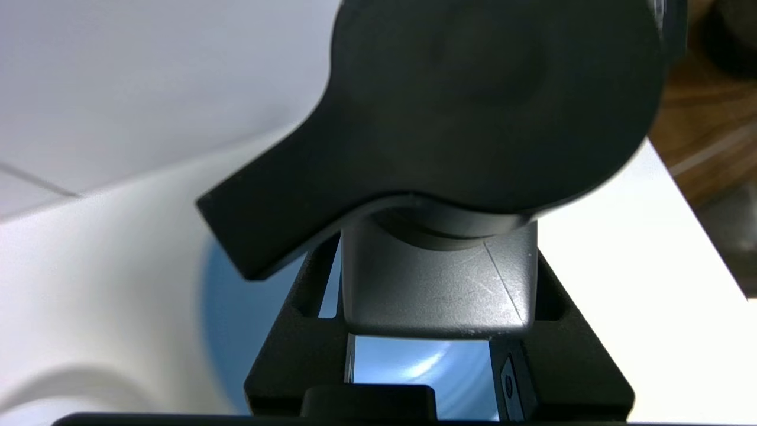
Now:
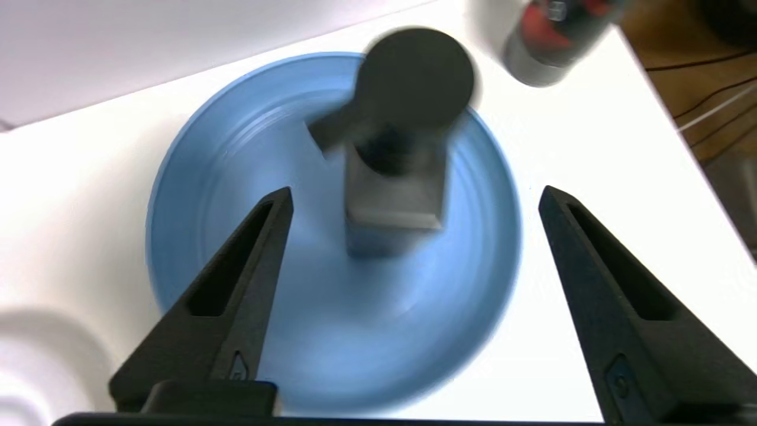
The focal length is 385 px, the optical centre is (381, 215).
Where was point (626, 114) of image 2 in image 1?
[631, 177]
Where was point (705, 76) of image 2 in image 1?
[708, 109]
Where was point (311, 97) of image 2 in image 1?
hidden
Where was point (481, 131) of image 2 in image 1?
hidden
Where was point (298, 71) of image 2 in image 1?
hidden
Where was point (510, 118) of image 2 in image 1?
hidden
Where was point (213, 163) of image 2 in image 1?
hidden
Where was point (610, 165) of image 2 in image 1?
[617, 226]
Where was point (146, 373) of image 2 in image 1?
on the gripper
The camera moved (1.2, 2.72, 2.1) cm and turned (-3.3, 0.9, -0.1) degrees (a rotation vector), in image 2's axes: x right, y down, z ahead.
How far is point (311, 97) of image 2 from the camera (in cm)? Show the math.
In image 1: hidden, so can't triangulate
Depth by eye ≈ 24.3 cm
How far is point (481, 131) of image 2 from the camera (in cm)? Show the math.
In image 1: hidden, so can't triangulate
Depth by eye ≈ 23.2 cm
